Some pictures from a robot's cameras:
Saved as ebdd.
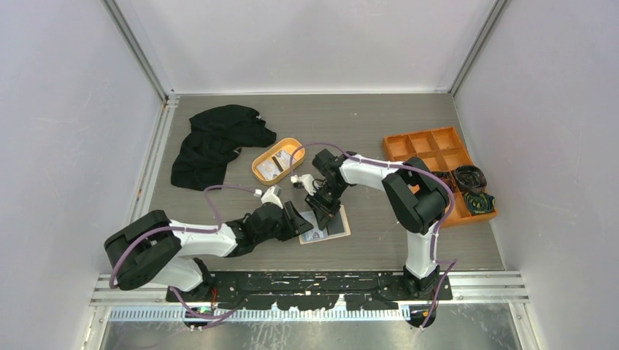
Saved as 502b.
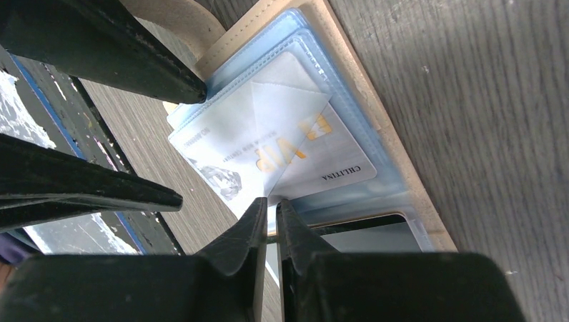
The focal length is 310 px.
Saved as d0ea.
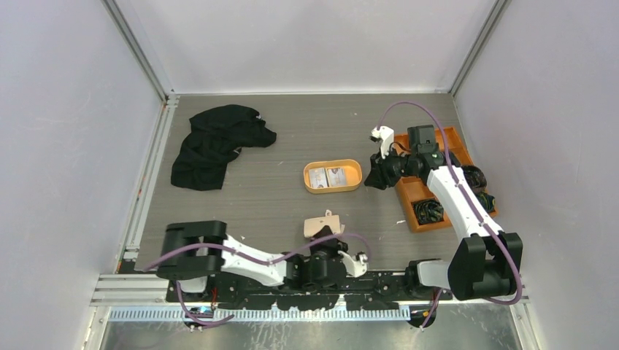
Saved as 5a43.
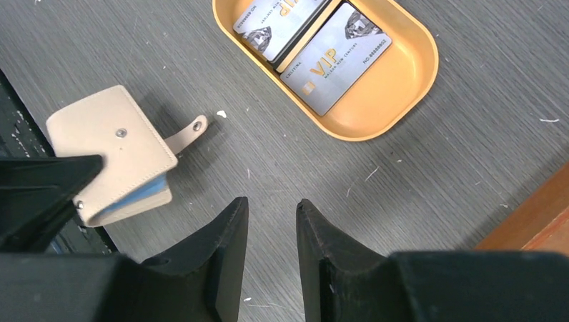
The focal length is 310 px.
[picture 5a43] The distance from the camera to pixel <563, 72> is 24 centimeters.
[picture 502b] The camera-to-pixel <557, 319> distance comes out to 11 centimeters.
